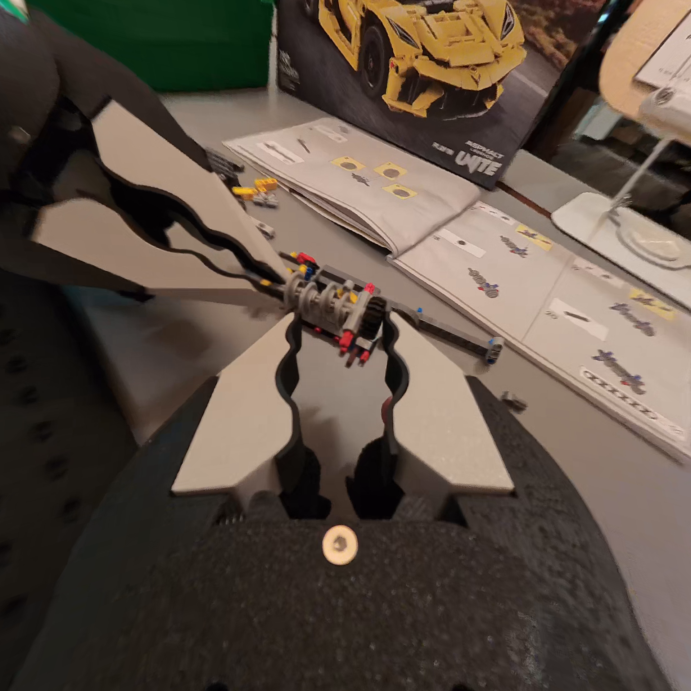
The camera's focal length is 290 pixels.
For the spot at 676,646 versus the spot at 404,266, closer to the camera is the spot at 676,646.
Of the spot at 307,53 and the spot at 283,160, the camera is farther from the spot at 307,53.
From where the picture was taken, the spot at 175,95 is about 15.6 inches away.
The camera is separated from the spot at 681,461 by 8.2 inches.
Along the camera's viewing axis, the spot at 201,1 is 13.5 inches out.
Measured in 3D, the distance from the spot at 676,646 to the spot at 201,1 is 26.8 inches.
